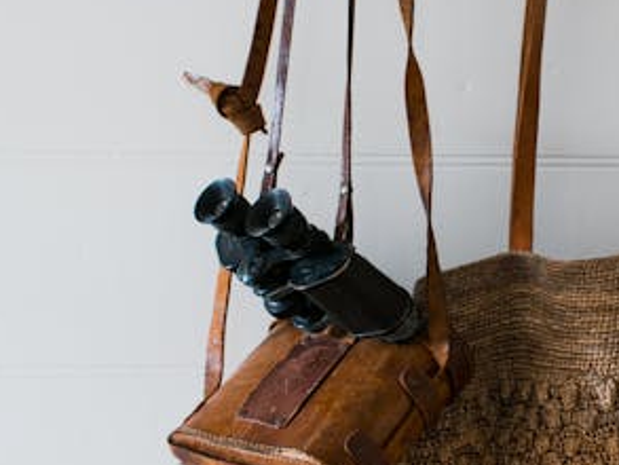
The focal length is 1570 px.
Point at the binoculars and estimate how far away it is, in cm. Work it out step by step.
Location: (303, 267)
Edge pixels: (199, 199), (413, 337)
Size in the image = √((413 - 199)² + (337 - 199)²) = 255 px
Physical size ≈ 16.9 cm
Depth = focal length × physical size / size in the image = 1570 × 16.9 / 255 = 104.1 cm
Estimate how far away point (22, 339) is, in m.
1.269
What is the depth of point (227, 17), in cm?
125.5
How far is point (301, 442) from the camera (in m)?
1.026
